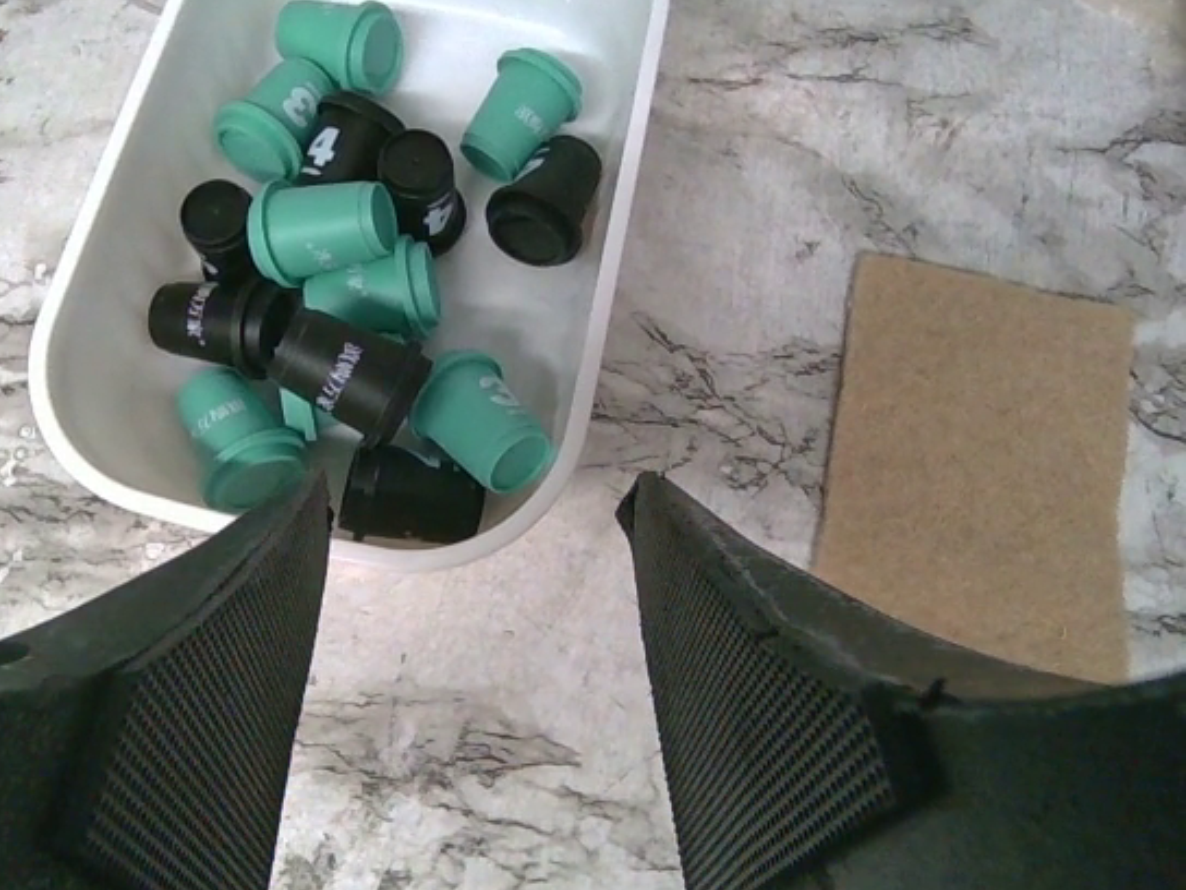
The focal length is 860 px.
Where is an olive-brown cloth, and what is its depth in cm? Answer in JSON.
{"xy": [979, 435], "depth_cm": 30.2}
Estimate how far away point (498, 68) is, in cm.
32.4
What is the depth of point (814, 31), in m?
0.359
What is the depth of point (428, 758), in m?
0.276
